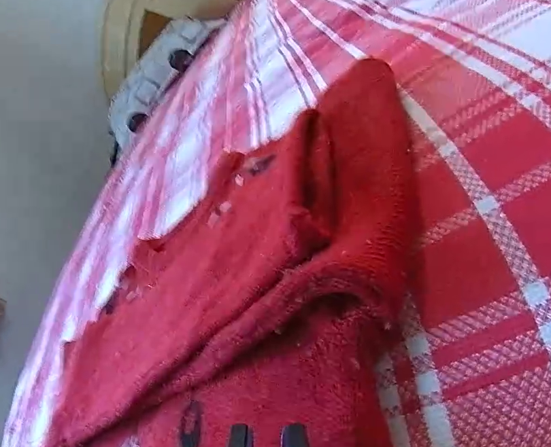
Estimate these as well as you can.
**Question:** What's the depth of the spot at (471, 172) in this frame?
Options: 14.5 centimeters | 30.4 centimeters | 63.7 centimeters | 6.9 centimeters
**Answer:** 14.5 centimeters

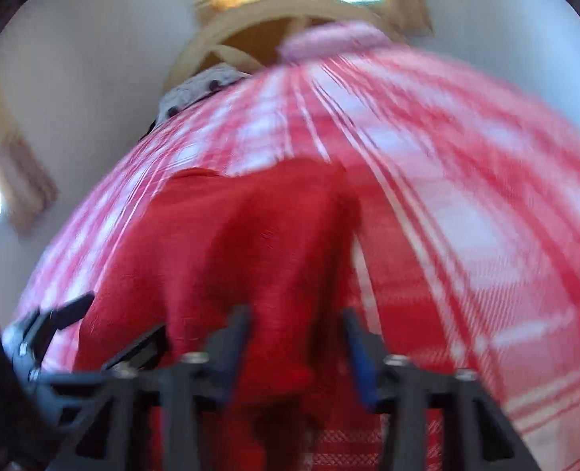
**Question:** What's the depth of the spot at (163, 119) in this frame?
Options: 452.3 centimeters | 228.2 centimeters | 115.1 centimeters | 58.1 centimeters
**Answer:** 115.1 centimeters

